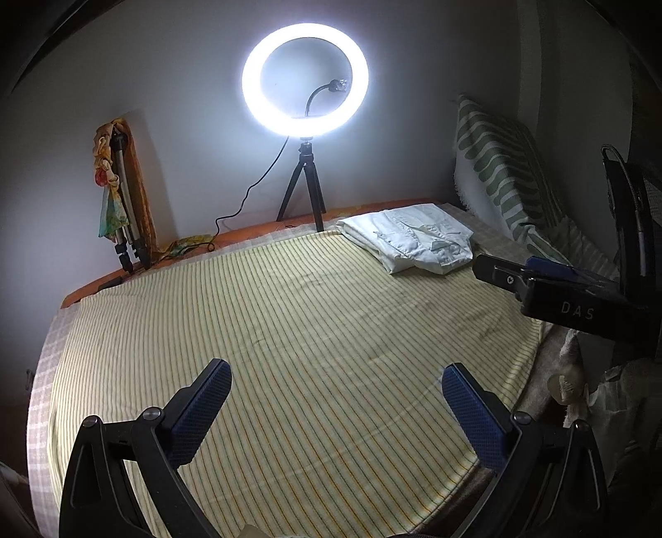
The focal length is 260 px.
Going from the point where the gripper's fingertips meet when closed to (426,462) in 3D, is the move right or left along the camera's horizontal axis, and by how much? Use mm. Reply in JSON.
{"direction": "right", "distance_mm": 90}

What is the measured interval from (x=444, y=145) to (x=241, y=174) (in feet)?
2.176

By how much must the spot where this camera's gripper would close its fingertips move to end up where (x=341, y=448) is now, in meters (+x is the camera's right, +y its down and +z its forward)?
(0.007, 0.121, 0.075)

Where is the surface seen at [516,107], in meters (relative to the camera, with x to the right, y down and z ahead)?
(0.850, -0.828, 0.726)

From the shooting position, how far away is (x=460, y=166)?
0.706 metres

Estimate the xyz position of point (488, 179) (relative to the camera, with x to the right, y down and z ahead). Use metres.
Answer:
(0.496, -0.338, 0.651)

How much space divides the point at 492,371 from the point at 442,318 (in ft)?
0.359

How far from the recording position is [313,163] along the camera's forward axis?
0.523 meters

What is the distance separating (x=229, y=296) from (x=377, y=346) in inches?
9.27

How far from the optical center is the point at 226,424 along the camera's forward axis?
0.216 metres

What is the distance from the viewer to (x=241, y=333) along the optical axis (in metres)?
0.315

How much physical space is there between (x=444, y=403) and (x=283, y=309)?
0.246 metres

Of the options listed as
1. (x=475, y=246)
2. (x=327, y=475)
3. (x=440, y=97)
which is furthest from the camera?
(x=440, y=97)

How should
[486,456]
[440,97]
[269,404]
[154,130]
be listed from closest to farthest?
[486,456] < [269,404] < [154,130] < [440,97]

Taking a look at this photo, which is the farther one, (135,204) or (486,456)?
(135,204)

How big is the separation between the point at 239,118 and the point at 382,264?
42.1 centimetres

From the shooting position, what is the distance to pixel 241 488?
16.3 centimetres

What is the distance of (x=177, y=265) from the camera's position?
45.3 centimetres

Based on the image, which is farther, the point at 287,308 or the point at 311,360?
the point at 287,308

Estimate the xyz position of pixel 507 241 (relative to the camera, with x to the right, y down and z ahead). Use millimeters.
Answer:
(481, -121, 576)

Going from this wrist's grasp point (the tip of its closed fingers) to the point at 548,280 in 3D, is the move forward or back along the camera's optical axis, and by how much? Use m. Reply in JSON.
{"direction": "back", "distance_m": 0.038}

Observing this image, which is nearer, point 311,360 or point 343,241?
point 311,360

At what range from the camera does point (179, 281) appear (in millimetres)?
407

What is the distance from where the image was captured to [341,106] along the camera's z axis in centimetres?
43.8

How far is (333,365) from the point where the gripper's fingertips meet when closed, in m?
0.163

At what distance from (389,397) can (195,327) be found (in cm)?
27.3

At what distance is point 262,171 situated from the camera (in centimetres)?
51.6
